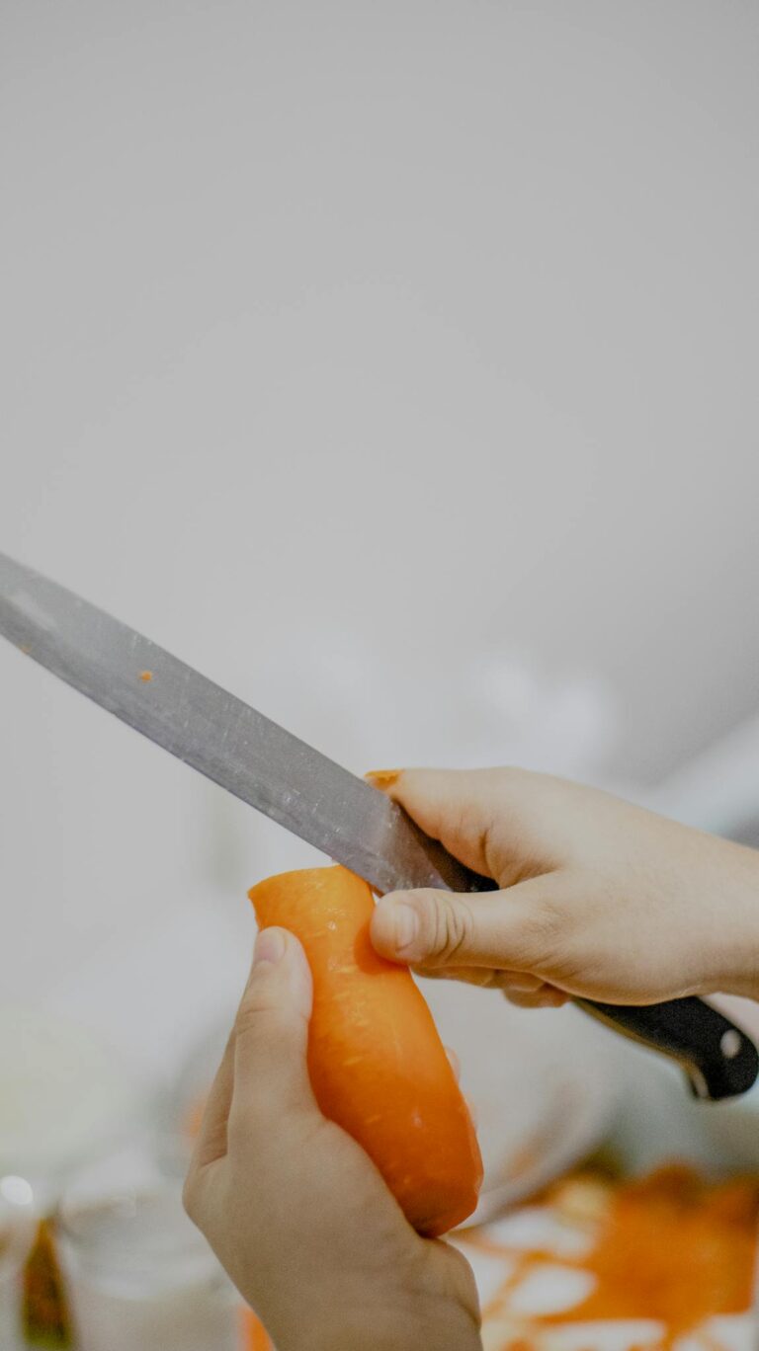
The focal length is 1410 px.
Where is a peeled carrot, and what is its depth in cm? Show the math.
Location: (377, 1049)
Opposite edges: (300, 870), (455, 1225)
Span in pixels = sqrt((455 - 300)^2 + (1225 - 870)^2) = 387 px
True span: about 12.0 cm
Depth = focal length * true span / span in pixels = 1410 * 12.0 / 387 = 43.7 cm
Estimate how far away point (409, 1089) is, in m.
0.433
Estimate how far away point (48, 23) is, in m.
0.646
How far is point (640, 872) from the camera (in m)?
0.520
